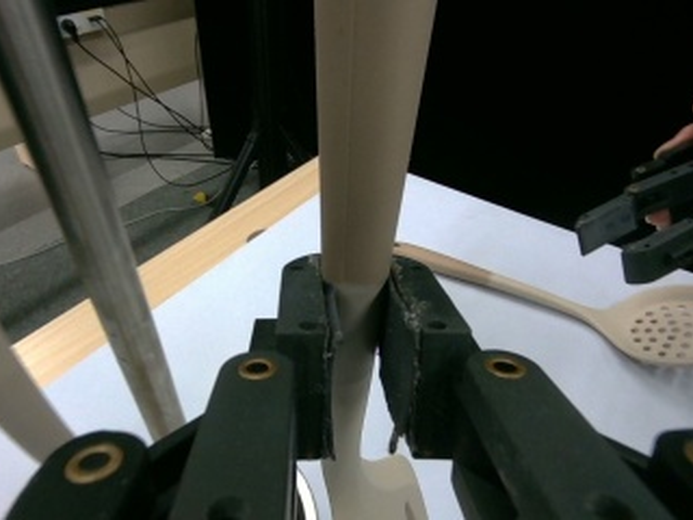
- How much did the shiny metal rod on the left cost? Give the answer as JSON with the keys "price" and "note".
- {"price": null, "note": "The photo can't show what the metal rod cost."}
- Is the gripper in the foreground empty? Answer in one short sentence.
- No, it is holding a beige handle.
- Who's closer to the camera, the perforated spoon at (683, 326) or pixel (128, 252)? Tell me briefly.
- Going with pixel (128, 252).
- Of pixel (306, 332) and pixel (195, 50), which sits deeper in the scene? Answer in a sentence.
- I'd go with pixel (195, 50).
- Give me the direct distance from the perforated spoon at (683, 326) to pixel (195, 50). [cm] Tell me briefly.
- roughly 177.2 centimetres
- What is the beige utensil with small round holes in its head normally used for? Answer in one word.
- Straining
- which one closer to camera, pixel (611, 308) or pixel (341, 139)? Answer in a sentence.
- Pixel (341, 139) is closer to the camera.
